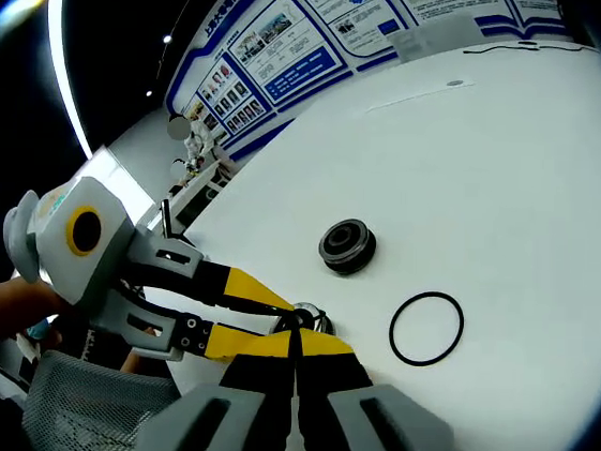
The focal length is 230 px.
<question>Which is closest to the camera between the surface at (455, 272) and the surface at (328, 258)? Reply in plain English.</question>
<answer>The surface at (455, 272) is nearer.</answer>
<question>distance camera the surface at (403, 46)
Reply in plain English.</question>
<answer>Depth: 67.5cm.</answer>
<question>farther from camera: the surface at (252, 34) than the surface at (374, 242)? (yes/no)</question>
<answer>Yes</answer>
